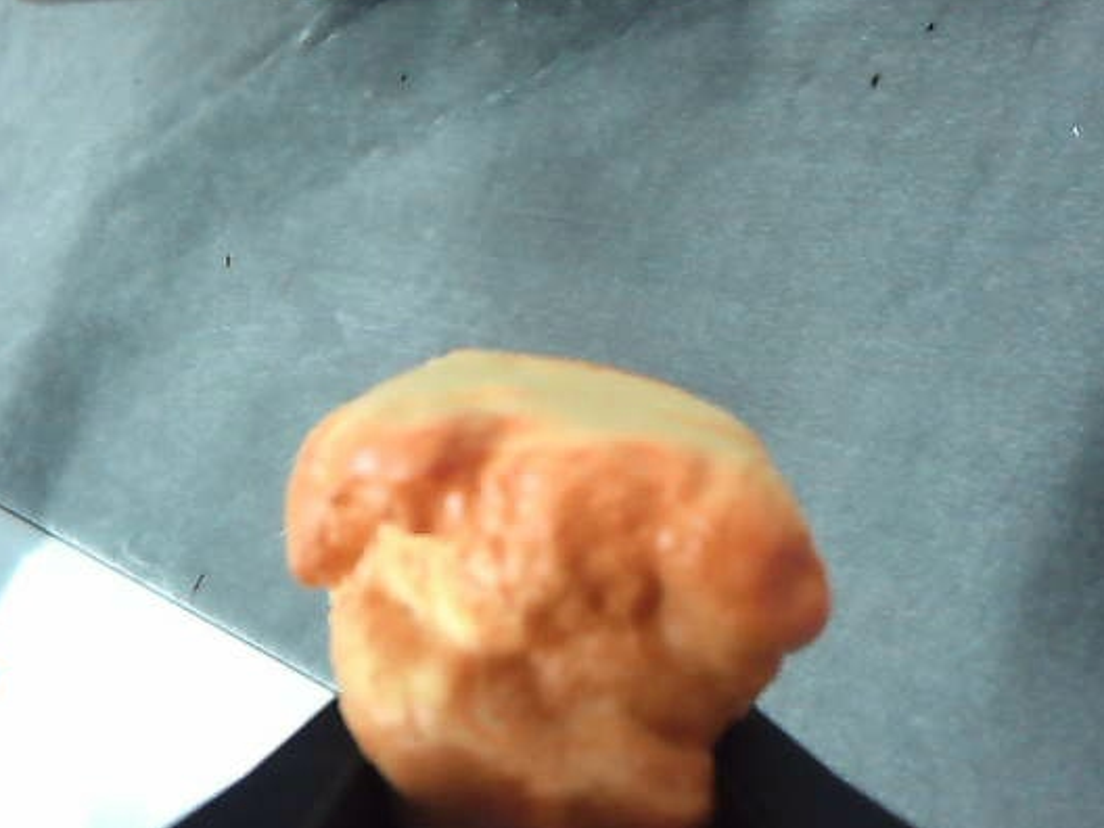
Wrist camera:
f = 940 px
Q1. How far is the golden-orange bread from me, looking through this camera? (Unit: centimeters) Answer in JSON.
A1. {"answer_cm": 7.7}

Q2. Give me the width of the golden-orange bread, please. (Unit: centimeters) Answer in JSON.
A2. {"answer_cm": 4.7}

